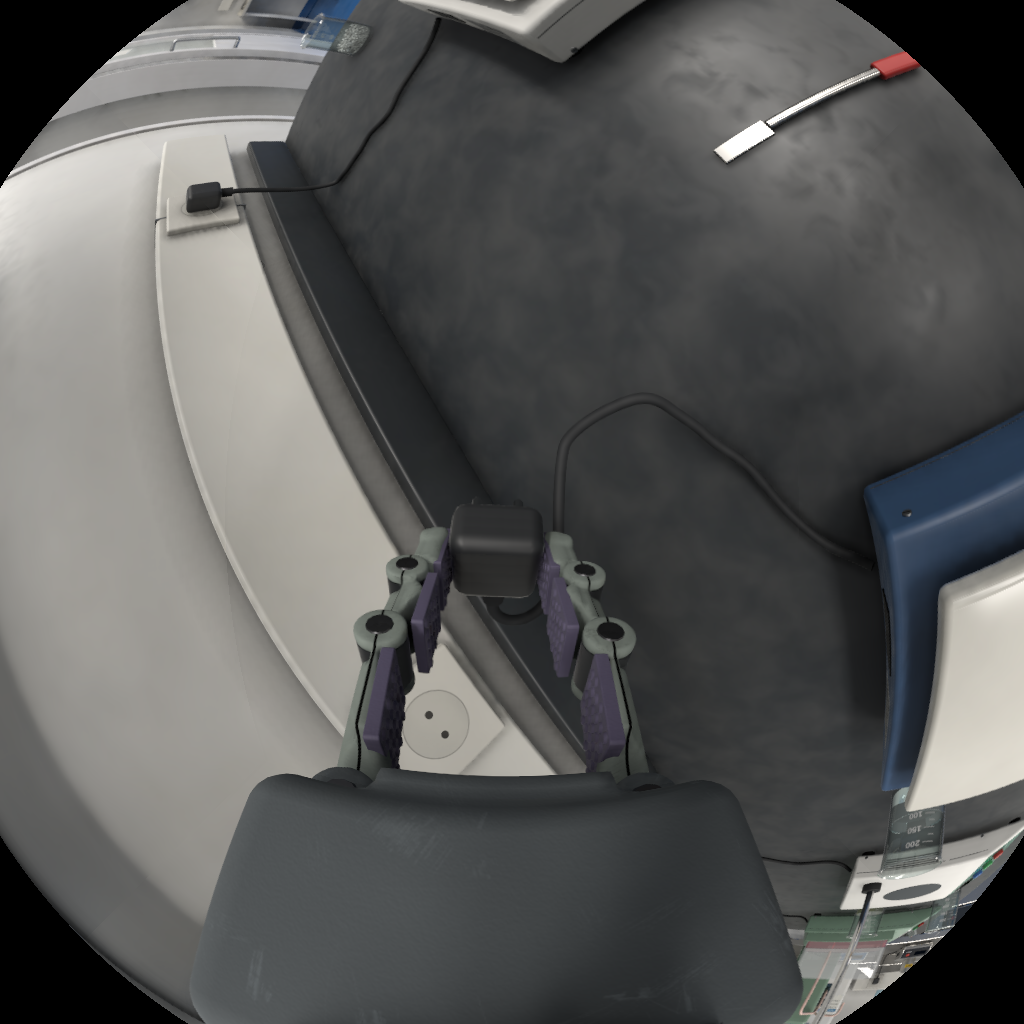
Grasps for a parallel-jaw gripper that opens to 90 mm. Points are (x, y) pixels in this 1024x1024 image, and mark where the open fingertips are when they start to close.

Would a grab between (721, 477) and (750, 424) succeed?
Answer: Yes

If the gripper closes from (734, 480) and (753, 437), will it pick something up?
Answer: Yes

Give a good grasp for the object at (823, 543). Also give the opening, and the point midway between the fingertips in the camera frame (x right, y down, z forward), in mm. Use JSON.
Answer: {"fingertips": [[721, 469], [735, 421]], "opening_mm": 31, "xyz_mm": [126, -38, 184]}

